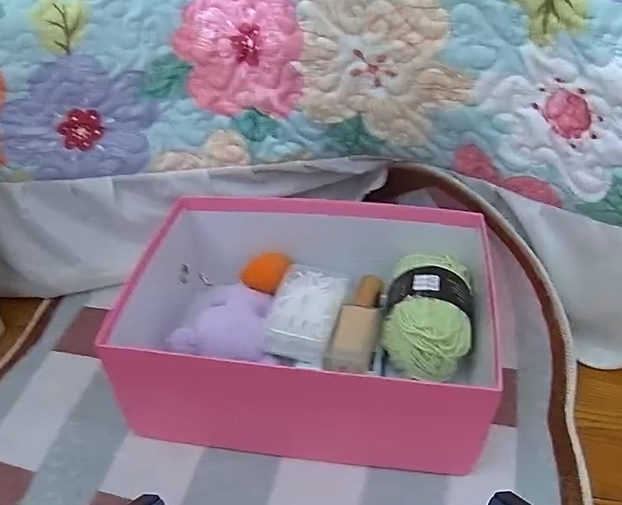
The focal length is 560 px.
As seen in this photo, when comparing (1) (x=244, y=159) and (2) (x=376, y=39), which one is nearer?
(2) (x=376, y=39)

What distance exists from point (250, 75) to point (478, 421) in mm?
378

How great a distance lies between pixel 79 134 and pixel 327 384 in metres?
0.371

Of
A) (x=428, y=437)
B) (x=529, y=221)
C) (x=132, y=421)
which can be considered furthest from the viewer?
(x=529, y=221)

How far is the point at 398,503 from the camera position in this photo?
0.387 metres

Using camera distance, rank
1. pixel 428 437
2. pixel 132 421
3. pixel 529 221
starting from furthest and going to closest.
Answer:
pixel 529 221 → pixel 132 421 → pixel 428 437

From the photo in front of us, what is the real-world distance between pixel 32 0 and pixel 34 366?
1.190 ft

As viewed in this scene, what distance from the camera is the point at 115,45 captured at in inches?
20.21

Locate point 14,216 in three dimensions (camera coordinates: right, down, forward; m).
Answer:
(-0.318, -0.052, 0.558)

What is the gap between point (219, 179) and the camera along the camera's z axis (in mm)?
588

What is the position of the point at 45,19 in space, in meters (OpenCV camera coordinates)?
(-0.247, -0.234, 0.469)

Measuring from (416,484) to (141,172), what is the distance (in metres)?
0.404

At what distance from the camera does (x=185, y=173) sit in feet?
1.911

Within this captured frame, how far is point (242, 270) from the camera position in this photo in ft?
1.882

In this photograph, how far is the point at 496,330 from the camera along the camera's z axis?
1.244 feet

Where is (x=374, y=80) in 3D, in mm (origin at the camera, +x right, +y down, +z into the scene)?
(52, -147, 466)

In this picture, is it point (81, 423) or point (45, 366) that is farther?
point (45, 366)

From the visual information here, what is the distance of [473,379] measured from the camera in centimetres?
43.9

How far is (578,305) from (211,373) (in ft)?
1.092

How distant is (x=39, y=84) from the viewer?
0.499 meters

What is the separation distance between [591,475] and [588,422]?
0.058 meters

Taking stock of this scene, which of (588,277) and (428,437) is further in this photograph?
(588,277)

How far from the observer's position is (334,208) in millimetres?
517
